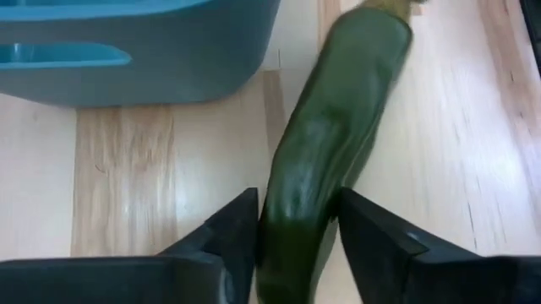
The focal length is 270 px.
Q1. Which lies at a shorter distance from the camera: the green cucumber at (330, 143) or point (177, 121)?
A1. the green cucumber at (330, 143)

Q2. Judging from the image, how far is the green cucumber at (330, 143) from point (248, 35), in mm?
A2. 42 mm

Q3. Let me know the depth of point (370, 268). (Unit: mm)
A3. 77 mm

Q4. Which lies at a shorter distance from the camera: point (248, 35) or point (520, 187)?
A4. point (248, 35)

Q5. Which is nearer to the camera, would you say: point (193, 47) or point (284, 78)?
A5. point (193, 47)

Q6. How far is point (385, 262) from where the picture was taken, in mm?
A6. 69 mm

